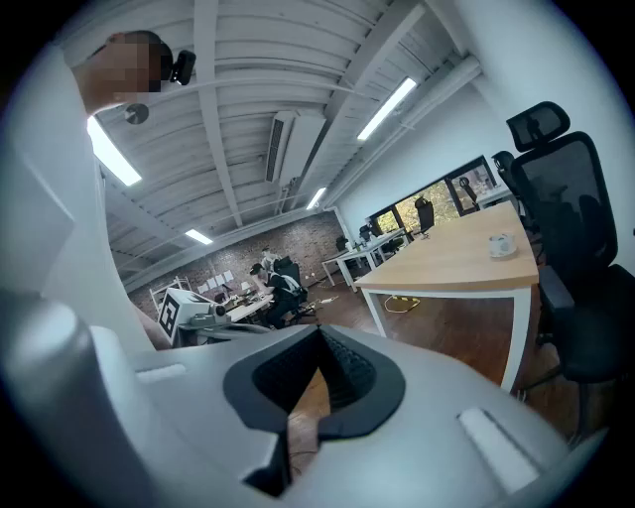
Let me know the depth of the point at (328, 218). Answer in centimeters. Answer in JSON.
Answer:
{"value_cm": 512.7}
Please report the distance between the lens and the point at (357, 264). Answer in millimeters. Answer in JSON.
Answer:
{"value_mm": 4414}
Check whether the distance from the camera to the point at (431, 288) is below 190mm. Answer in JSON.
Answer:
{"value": false}
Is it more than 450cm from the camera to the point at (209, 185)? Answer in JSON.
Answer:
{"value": false}
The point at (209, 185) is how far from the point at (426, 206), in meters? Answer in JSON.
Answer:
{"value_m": 3.623}
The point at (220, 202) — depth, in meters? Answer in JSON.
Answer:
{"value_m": 2.845}
